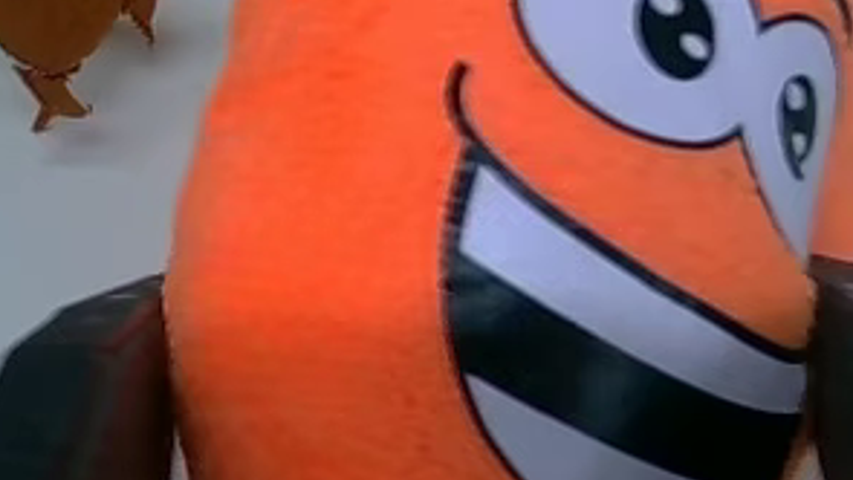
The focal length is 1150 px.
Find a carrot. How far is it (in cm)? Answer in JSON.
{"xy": [362, 241], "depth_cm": 8.1}
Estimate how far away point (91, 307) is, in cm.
8.9
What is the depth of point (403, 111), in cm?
8.7
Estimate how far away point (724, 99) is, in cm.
9.1
